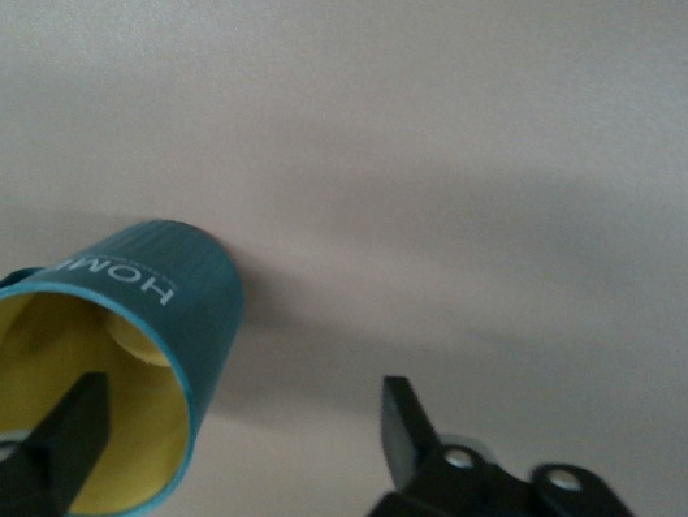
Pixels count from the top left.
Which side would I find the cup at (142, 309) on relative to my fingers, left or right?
Left
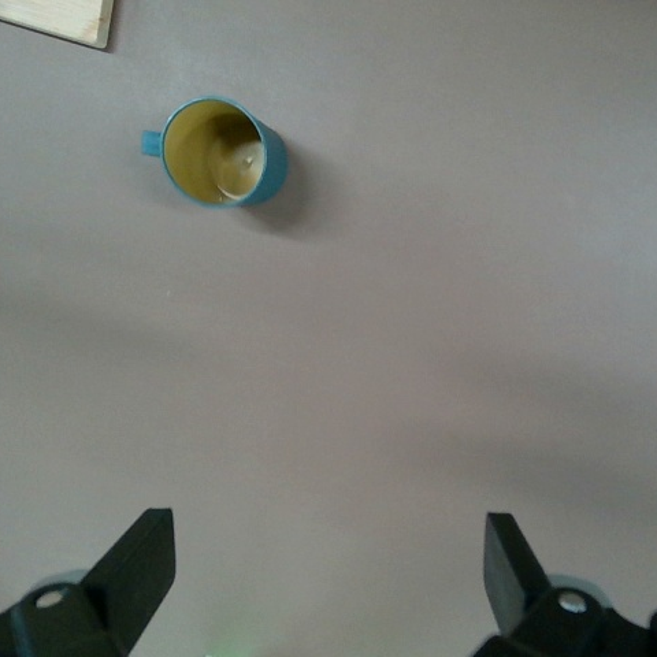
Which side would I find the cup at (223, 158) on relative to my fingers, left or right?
Left
